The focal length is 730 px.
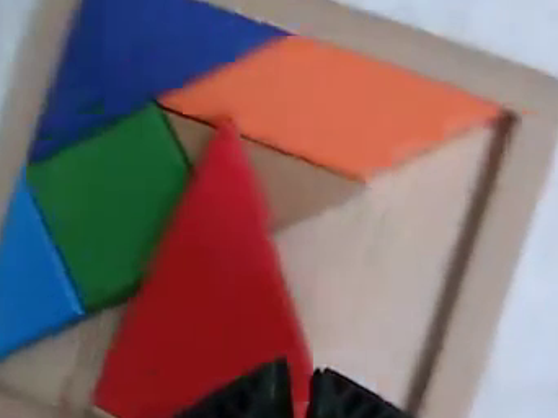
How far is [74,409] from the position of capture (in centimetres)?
17.2

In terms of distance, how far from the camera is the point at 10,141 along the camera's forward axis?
6.80 inches

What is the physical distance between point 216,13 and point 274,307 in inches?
2.57

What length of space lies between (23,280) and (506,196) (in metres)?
0.110

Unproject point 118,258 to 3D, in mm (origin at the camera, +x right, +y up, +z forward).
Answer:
(-35, -11, 165)

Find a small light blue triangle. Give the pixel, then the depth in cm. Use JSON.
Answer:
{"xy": [20, 286], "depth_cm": 17.0}

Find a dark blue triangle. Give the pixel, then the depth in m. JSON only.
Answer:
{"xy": [142, 41], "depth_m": 0.168}

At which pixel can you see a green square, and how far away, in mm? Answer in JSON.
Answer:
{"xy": [110, 200], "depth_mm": 166}

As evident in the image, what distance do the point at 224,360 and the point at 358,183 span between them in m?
0.049

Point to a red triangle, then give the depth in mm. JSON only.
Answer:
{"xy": [208, 286], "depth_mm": 161}

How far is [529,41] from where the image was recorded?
164 millimetres

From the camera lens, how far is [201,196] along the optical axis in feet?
0.533

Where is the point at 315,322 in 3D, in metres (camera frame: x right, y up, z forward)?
(0.008, -0.026, 0.166)

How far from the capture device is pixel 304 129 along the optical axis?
0.162m

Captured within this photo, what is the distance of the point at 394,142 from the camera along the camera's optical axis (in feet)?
0.523

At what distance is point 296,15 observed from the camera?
164 millimetres

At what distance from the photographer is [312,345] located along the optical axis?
16.6 cm
